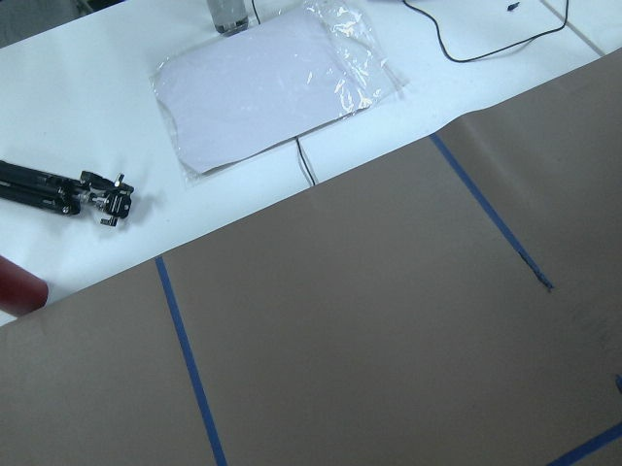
**Question:** is the camera less than 1 meter away from the plastic bag at column 262, row 87
Return JSON.
**Answer:** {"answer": true}

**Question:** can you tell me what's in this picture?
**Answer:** a white table partly covered by a brown sheet marked with blue lines, with a black tripod, a clear plastic bag holding something white, some dark cables and part of a red object at the left edge.

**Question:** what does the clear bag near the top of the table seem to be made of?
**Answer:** it looks like it's made of thin, see-through plastic.

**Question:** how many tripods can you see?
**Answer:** just one

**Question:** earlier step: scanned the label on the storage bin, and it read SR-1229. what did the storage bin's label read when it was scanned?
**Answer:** the label read SR-1229.

